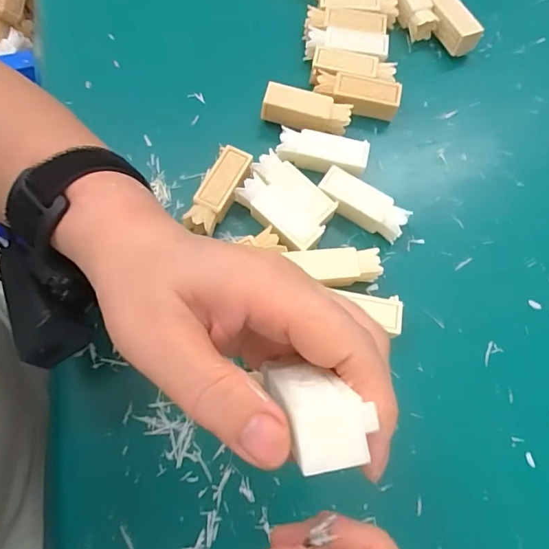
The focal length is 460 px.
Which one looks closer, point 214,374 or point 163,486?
point 214,374

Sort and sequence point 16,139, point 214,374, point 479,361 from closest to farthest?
point 214,374
point 16,139
point 479,361

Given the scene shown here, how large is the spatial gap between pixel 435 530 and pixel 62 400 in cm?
22.9

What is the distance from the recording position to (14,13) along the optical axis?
18.36 inches

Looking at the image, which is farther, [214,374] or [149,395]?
[149,395]

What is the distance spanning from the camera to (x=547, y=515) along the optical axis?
263 millimetres

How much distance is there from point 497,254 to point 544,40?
0.200 meters

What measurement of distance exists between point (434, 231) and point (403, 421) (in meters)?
0.126

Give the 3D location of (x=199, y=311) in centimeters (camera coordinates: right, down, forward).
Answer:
(-2.5, 1.2, 15.1)

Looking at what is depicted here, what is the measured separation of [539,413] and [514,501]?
52mm

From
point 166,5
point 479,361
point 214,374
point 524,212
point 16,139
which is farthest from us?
point 166,5

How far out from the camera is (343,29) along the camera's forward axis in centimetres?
33.8

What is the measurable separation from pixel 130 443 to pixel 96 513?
1.54 inches

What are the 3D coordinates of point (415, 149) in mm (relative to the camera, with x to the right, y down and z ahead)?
(102, -92, 333)

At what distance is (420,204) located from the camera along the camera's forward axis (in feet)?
1.047

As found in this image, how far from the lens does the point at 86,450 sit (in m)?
0.261

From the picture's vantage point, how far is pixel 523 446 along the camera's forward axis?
27.2cm

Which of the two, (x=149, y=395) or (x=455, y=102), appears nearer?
(x=149, y=395)

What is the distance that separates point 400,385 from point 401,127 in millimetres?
185

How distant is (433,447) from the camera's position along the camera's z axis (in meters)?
0.271

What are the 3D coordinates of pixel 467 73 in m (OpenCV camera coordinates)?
(0.151, -0.158, 0.356)

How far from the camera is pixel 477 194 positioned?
321mm

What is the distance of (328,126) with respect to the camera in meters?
0.314
